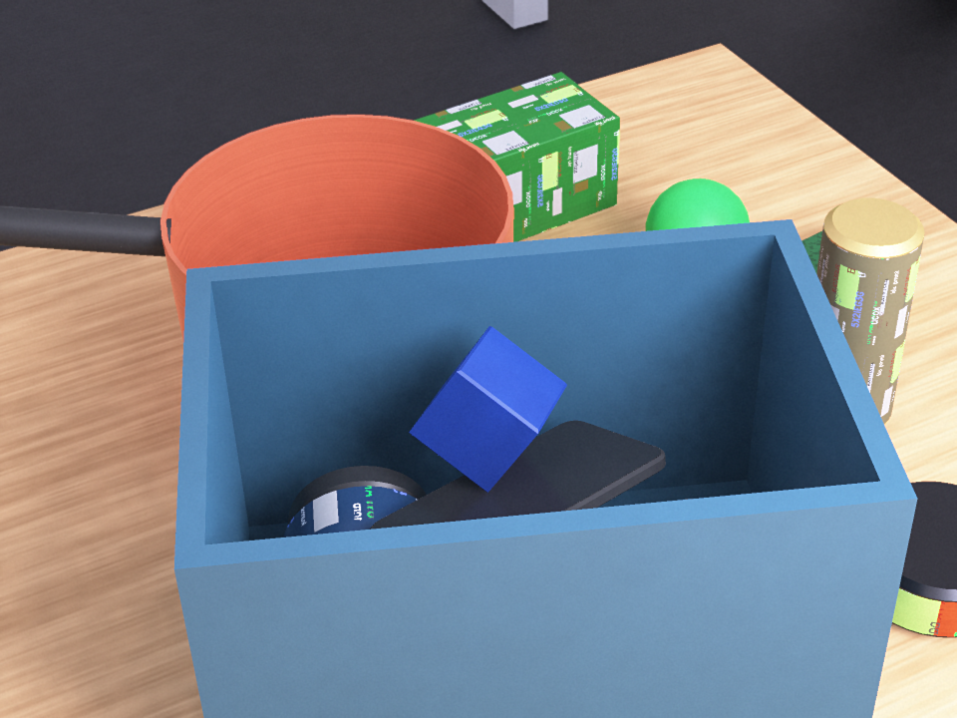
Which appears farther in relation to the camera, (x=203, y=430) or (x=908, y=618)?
(x=908, y=618)

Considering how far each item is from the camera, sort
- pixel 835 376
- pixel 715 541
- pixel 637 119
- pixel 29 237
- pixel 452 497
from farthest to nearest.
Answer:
pixel 637 119 > pixel 29 237 > pixel 452 497 > pixel 835 376 > pixel 715 541

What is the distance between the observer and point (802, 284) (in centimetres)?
78.5

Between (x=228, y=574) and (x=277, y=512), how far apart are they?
0.794ft

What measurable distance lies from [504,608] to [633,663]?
0.232 feet

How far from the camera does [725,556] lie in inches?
26.89

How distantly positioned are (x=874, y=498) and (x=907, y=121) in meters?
1.981

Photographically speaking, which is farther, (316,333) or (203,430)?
(316,333)

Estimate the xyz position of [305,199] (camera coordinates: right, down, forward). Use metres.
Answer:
(-0.109, -0.100, 1.047)

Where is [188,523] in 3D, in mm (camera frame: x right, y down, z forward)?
(-117, 66, 672)

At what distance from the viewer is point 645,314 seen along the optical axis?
2.757 feet

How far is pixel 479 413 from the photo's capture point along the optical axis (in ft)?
2.546

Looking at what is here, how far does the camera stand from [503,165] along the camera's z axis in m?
1.063

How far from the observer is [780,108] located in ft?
4.043

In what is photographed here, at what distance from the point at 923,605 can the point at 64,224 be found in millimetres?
502

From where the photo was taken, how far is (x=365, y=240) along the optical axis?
1.072 metres

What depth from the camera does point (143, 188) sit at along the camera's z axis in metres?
2.446
